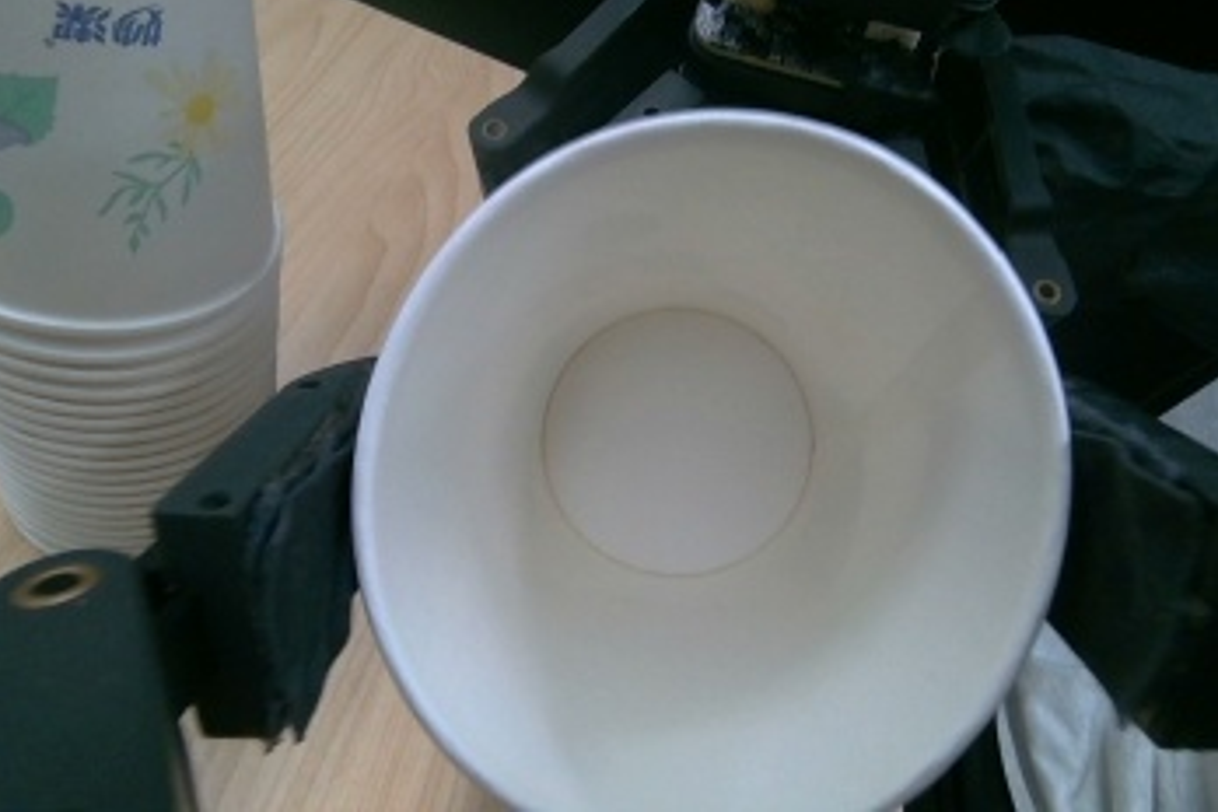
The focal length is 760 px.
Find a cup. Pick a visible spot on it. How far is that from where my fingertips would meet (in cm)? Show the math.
Where the fingertips would meet: at (666, 442), depth ≈ 11.4 cm
Cup: at (684, 446), depth ≈ 12.3 cm
Ahead = object depth - fingertip depth = 12.3 - 11.4 = 0.9 cm
Right of the fingertips ≈ 0.4 cm
Down from the fingertips ≈ 0.1 cm
Total distance = sqrt(ahead^2 + right^2 + down^2) = sqrt(0.9^2 + 0.4^2 + 0.1^2) = 1.0 cm
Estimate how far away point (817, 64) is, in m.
0.149
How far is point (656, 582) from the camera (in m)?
0.119
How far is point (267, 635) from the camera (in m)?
0.070
